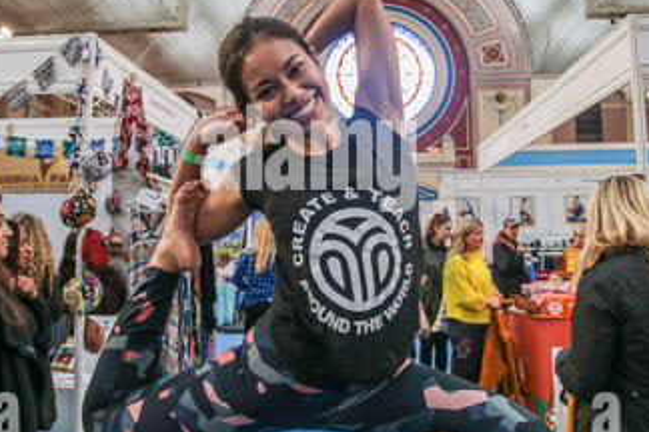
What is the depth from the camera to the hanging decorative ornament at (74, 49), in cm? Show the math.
Edge pixels: (73, 35), (73, 66)
Actual size across the view ≈ 14.2 cm
Size in the image = 66 − 35 = 31 px
Focal length ≈ 570 px
Depth = focal length × actual size ÷ size in the image = 570 × 14.2 ÷ 31 = 261.1 cm
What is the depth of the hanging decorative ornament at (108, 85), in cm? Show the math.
Edge pixels: (107, 66), (107, 99)
Actual size across the view ≈ 15.6 cm
Size in the image = 99 − 66 = 33 px
Depth = focal length × actual size ÷ size in the image = 570 × 15.6 ÷ 33 = 269.5 cm
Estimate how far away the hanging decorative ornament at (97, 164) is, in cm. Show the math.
Edge pixels: (96, 146), (96, 182)
Actual size across the view ≈ 16.2 cm
Size in the image = 182 − 146 = 36 px
Depth = focal length × actual size ÷ size in the image = 570 × 16.2 ÷ 36 = 256.5 cm
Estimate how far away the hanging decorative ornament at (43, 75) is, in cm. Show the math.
Edge pixels: (44, 60), (44, 90)
Actual size across the view ≈ 14.6 cm
Size in the image = 90 − 60 = 30 px
Depth = focal length × actual size ÷ size in the image = 570 × 14.6 ÷ 30 = 277.4 cm
